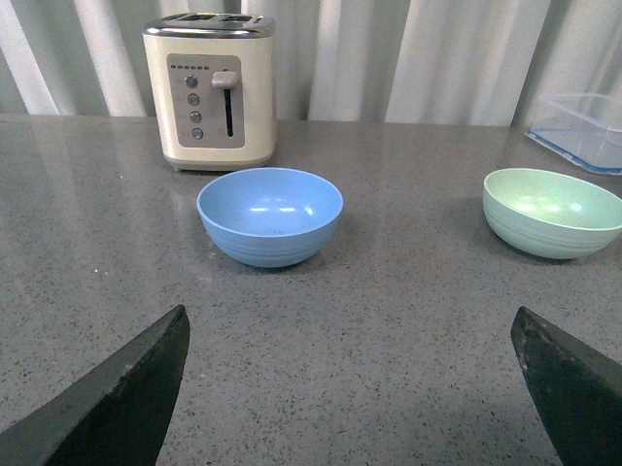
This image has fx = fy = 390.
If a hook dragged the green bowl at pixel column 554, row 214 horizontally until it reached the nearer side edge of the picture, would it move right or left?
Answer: Right
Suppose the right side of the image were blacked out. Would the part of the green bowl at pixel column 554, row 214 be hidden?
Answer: Yes
